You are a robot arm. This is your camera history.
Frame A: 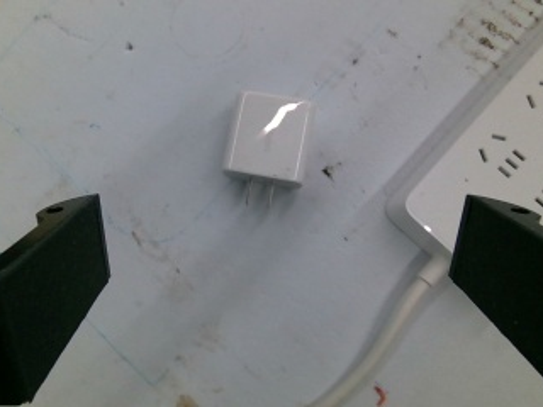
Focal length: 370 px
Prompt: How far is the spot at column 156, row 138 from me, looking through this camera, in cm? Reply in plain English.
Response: It's roughly 23 centimeters from the lens.

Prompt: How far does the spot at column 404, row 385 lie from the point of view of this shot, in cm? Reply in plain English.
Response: 22 centimeters or so.

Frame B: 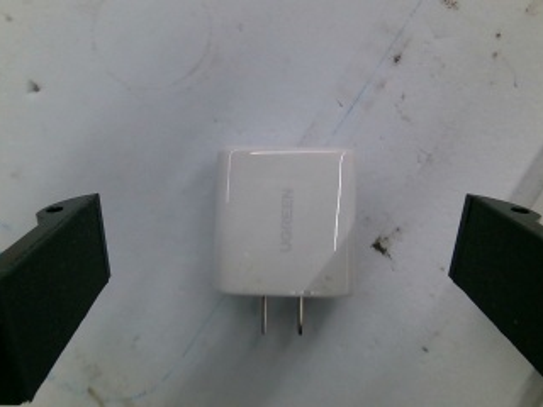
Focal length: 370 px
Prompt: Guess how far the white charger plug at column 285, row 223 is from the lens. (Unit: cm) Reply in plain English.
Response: Its depth is about 12 centimeters.

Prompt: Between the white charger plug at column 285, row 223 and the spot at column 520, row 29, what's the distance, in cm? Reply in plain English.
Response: The distance is about 13 centimeters.

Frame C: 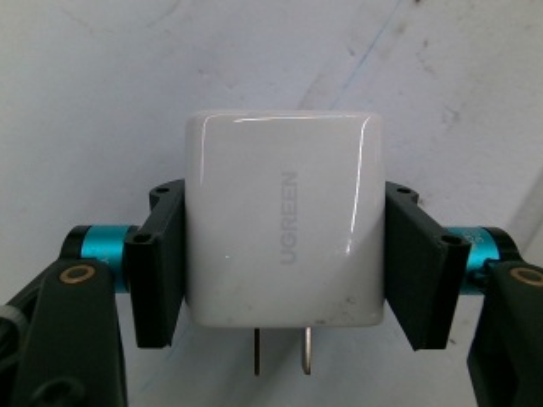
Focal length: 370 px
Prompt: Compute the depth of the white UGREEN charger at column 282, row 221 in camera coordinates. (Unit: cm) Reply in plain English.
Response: Roughly 9 centimeters.

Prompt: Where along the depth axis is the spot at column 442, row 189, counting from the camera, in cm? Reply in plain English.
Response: Roughly 12 centimeters from the viewpoint.

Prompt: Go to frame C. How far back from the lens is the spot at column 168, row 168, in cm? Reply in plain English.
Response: About 12 centimeters.

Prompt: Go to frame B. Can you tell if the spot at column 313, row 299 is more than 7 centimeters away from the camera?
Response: yes

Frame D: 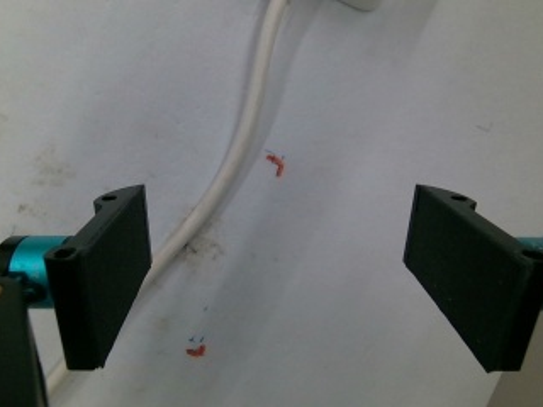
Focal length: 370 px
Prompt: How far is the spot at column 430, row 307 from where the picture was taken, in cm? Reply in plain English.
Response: About 18 centimeters.

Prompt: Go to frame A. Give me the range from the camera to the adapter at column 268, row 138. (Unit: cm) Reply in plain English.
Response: The adapter at column 268, row 138 sits about 21 centimeters away.

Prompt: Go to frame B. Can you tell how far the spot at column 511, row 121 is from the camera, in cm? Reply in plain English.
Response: I'd say 15 centimeters.

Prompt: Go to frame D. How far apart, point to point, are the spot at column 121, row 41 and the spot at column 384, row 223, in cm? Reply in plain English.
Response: ~15 centimeters

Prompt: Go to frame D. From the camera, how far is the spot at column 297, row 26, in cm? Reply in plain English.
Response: Roughly 17 centimeters.

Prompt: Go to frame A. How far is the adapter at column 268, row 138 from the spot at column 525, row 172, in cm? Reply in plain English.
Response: 14 centimeters or so.

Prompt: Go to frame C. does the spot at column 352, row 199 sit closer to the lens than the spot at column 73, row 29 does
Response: yes

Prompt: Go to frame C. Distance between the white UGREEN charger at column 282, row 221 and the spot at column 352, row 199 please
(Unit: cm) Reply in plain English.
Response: That's roughly 2 centimeters.

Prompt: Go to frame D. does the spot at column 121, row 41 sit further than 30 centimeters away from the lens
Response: no

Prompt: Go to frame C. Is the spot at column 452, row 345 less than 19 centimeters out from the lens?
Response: yes

